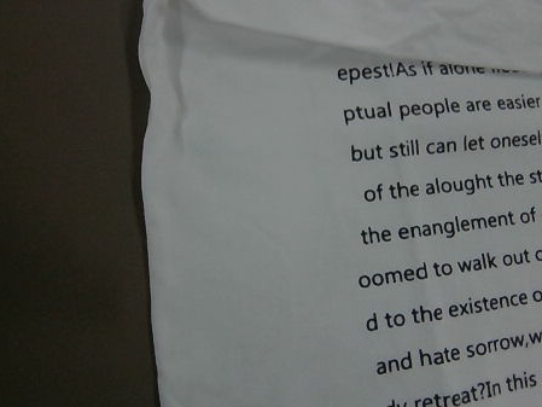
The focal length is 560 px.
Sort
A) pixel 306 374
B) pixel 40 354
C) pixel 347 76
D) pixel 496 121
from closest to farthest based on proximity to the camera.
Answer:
pixel 40 354 < pixel 306 374 < pixel 347 76 < pixel 496 121

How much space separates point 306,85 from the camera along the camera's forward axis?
11.61 inches

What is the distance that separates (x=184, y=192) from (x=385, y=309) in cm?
12.1

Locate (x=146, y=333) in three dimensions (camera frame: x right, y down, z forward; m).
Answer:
(-0.058, 0.060, 0.261)

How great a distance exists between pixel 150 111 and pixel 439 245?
169mm

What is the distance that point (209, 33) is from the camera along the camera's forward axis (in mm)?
279

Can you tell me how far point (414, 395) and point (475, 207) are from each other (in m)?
0.108

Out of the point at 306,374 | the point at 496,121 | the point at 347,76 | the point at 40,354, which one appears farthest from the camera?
the point at 496,121

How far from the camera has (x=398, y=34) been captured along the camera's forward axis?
0.310 metres

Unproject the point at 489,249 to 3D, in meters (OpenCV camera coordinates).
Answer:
(0.122, 0.025, 0.318)

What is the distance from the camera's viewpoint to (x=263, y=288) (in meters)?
0.276

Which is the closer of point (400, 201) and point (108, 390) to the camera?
point (108, 390)

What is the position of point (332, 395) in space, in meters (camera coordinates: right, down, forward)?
(0.030, 0.095, 0.283)

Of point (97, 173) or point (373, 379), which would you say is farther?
point (373, 379)

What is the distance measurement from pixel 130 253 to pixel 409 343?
0.151 meters

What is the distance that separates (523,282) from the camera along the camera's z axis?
1.059 ft

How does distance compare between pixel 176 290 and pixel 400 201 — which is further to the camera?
pixel 400 201

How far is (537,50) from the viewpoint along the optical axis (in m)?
0.336

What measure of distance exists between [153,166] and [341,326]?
0.404ft

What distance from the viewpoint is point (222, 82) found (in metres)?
0.281

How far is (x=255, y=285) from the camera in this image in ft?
0.903

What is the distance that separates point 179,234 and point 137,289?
1.25 inches

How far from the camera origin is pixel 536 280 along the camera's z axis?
1.068ft
